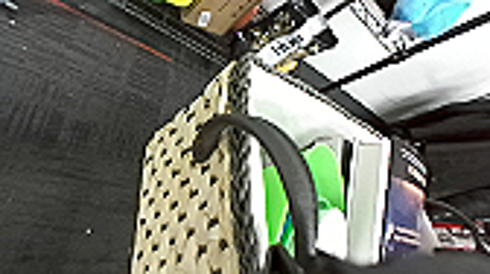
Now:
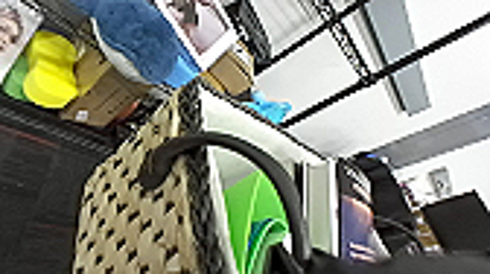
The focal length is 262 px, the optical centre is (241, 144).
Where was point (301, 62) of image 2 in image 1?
out of view
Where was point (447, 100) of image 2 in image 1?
out of view
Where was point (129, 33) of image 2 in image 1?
out of view
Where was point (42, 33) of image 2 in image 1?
out of view
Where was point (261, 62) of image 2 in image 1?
out of view
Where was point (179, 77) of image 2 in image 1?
out of view
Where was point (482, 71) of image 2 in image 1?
out of view
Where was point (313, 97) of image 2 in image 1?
[472, 2]
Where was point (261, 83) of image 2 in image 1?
out of view
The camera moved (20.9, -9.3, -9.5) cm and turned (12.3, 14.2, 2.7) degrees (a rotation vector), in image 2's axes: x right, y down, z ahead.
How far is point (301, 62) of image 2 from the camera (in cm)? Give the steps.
Same point in image 1: out of view, so can't triangulate
Estimated depth ≈ 120.4 cm
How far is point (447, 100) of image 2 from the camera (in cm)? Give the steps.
Same point in image 1: out of view, so can't triangulate
Estimated depth ≈ 134.0 cm
